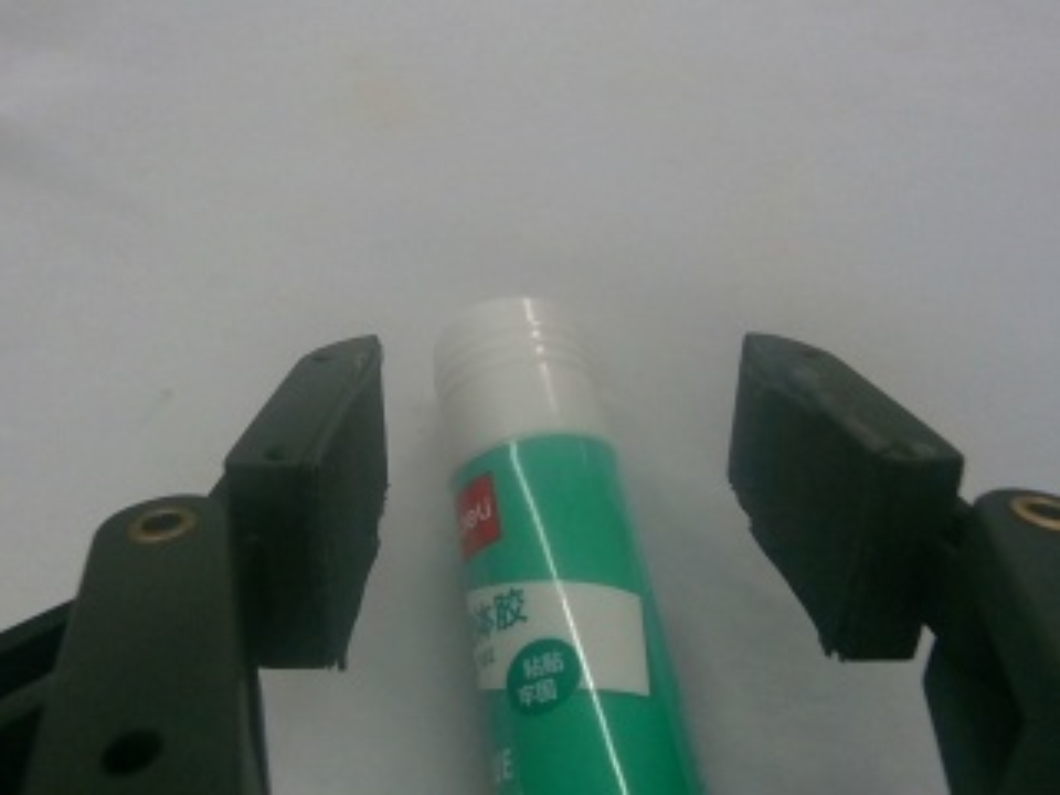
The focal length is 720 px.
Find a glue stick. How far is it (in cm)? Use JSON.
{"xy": [574, 680], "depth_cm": 8.4}
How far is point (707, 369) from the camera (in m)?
0.137
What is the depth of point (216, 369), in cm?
14.0
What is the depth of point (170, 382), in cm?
13.8
